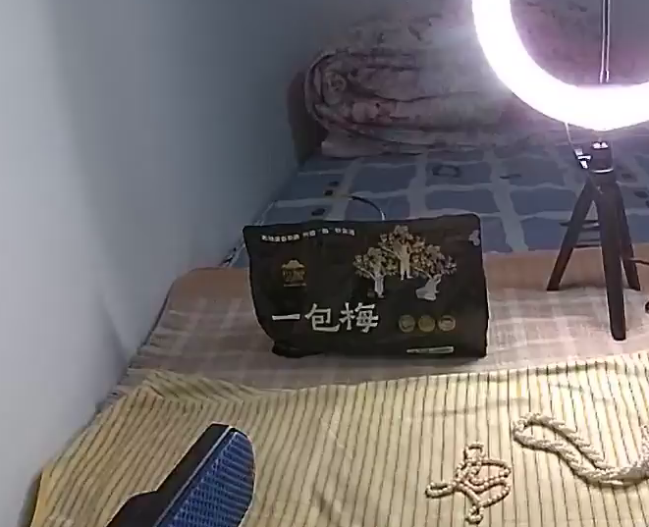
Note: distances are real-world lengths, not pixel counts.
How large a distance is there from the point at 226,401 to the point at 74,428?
16.6 cm

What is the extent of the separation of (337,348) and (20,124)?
388 mm

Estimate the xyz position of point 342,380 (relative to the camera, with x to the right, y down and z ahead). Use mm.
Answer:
(15, 114, 590)

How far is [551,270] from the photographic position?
72.5cm

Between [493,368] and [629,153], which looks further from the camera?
[629,153]

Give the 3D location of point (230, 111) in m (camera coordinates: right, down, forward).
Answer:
(-0.172, -0.258, 1.025)

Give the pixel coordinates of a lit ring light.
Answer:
(602,0)

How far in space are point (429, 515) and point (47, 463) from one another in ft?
1.169

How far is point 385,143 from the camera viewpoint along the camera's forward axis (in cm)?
135.4

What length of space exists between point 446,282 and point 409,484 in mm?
204

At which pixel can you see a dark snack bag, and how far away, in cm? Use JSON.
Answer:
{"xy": [368, 294], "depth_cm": 59.7}

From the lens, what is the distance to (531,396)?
50.8 centimetres

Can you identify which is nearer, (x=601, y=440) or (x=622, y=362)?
(x=601, y=440)

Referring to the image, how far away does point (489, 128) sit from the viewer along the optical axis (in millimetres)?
1305

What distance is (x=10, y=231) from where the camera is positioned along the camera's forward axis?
0.496 m

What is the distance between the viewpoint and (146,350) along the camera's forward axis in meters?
0.695

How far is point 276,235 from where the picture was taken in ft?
1.974

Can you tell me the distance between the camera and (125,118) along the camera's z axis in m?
0.696

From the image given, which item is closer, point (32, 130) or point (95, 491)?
point (95, 491)
